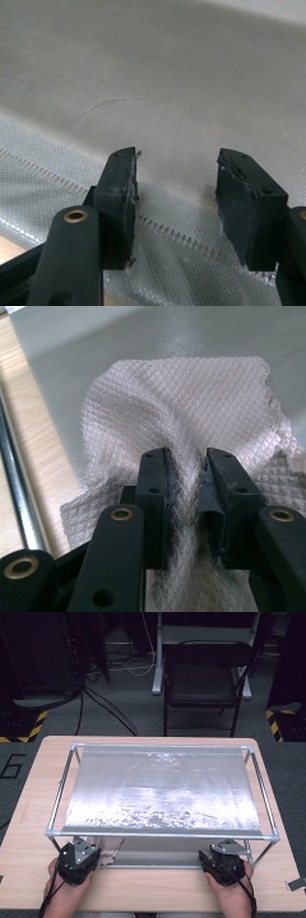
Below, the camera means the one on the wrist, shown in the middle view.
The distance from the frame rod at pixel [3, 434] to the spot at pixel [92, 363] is 2.7 in.
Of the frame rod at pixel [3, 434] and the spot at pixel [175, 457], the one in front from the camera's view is the spot at pixel [175, 457].
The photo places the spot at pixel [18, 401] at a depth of 6.8 in.
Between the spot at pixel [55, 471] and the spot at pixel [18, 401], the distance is 2.4 in.
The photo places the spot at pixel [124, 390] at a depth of 5.4 in.
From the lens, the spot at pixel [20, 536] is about 5.0 in away.
